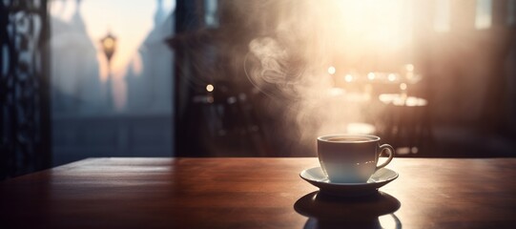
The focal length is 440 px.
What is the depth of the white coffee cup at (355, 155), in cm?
75.9
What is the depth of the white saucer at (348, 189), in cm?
71.6
